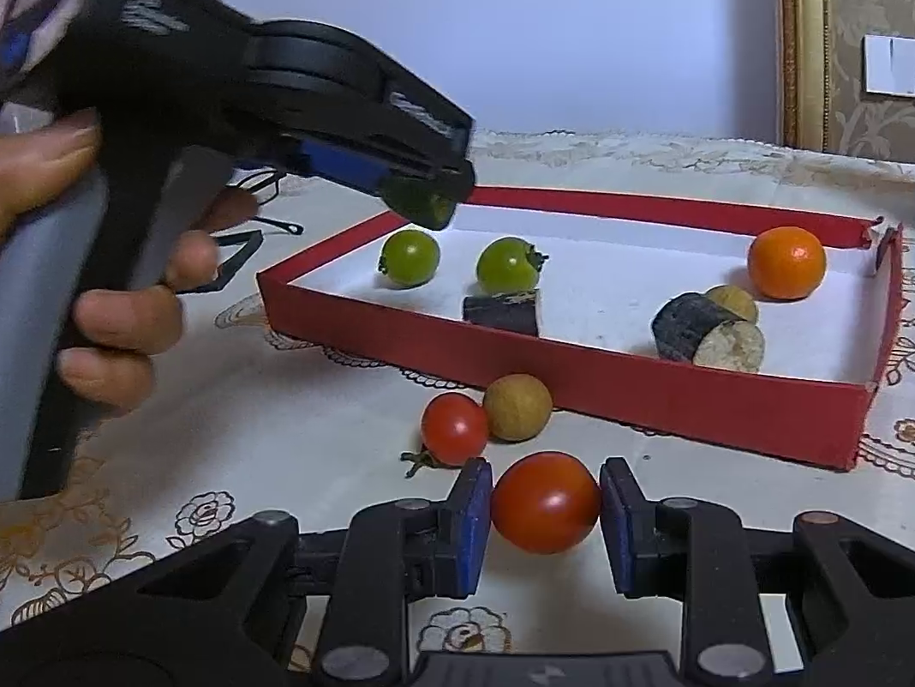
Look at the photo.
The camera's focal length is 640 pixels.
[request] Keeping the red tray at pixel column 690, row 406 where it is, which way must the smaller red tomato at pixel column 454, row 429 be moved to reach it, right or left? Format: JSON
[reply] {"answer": "right"}
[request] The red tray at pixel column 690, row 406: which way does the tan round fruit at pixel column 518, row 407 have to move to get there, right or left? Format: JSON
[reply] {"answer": "right"}
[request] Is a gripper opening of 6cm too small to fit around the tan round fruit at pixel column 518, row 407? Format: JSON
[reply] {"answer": false}
